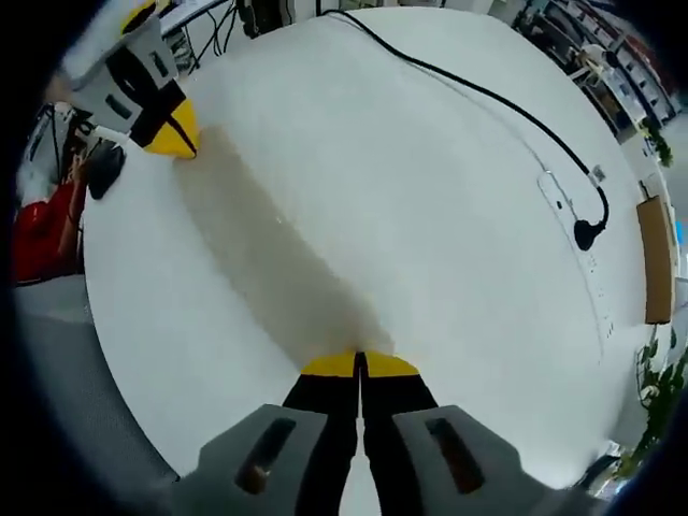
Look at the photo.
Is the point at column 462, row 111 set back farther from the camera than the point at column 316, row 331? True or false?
True
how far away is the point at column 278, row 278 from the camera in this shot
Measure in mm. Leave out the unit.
155
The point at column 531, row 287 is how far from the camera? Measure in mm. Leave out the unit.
159
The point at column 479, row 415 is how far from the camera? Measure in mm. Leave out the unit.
138
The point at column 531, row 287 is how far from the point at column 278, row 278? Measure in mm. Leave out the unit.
214
